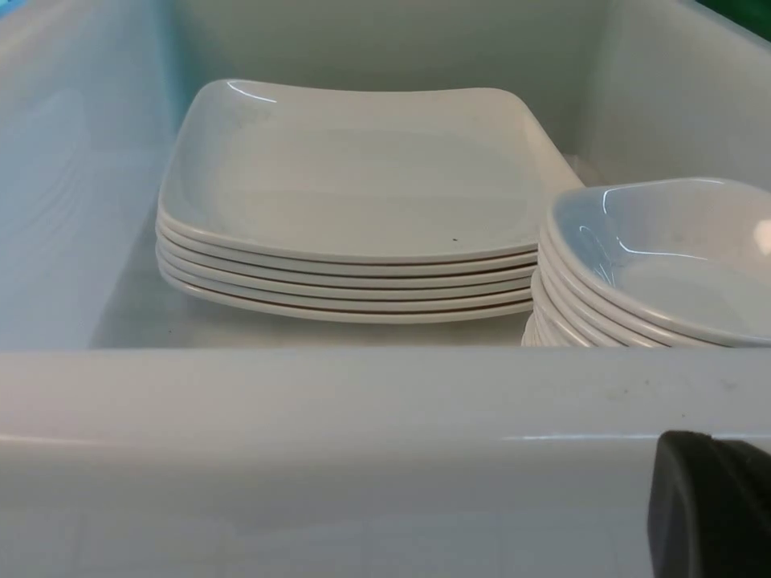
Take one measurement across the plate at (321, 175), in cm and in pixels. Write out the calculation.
Actual size ≈ 23.3 cm
Edge pixels: (168, 167), (579, 181)
Apparent size = √((579 - 168)² + (181 - 167)²) = 411 px
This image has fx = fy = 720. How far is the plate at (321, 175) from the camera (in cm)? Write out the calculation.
Depth = focal length · actual size / apparent size = 720 · 23.3 / 411 = 40.8 cm
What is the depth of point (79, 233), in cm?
35.9
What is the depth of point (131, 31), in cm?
44.2
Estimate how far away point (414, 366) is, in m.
0.127
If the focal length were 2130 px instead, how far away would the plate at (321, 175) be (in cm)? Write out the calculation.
Depth = focal length · actual size / apparent size = 2130 · 23.3 / 411 = 120.8 cm
